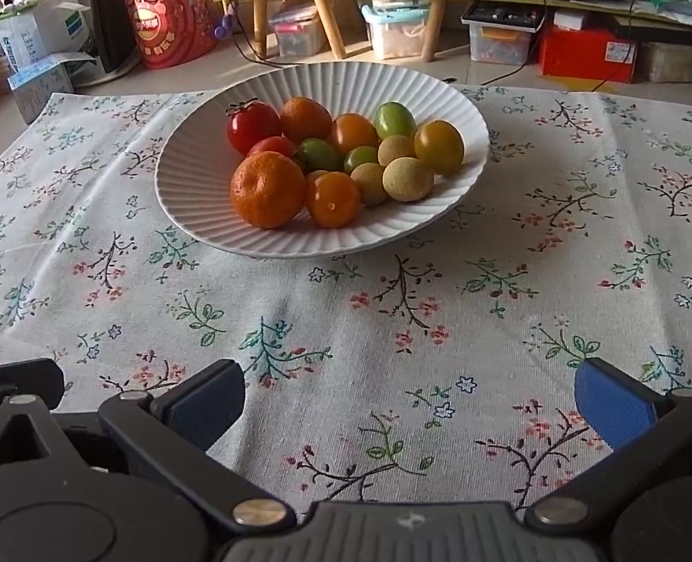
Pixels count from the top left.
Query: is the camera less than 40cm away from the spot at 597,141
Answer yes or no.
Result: Yes
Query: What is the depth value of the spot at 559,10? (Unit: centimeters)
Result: 94.9
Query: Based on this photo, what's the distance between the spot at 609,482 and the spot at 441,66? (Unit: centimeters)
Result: 118.7
